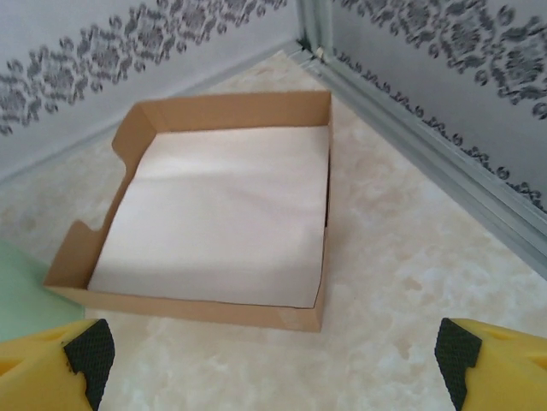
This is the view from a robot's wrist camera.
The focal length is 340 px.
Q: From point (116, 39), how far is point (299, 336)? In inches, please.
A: 15.4 inches.
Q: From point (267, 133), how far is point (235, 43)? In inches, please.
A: 7.8 inches.
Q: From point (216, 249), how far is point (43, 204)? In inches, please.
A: 9.4 inches.
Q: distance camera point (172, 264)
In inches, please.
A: 11.3 inches.
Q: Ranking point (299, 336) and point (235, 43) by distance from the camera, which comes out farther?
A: Point (235, 43).
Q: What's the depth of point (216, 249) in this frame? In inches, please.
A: 11.3 inches.
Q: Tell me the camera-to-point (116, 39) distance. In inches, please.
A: 15.6 inches.
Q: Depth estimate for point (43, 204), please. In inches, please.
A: 15.0 inches.
